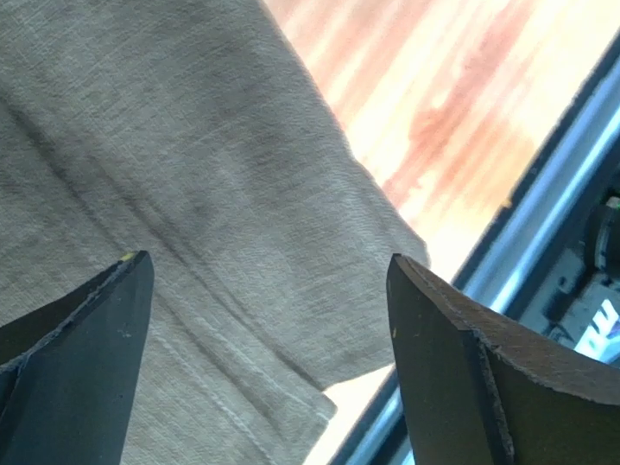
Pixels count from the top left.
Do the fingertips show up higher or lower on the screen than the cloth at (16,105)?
lower

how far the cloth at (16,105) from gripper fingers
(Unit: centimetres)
8 cm

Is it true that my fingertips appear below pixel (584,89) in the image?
yes

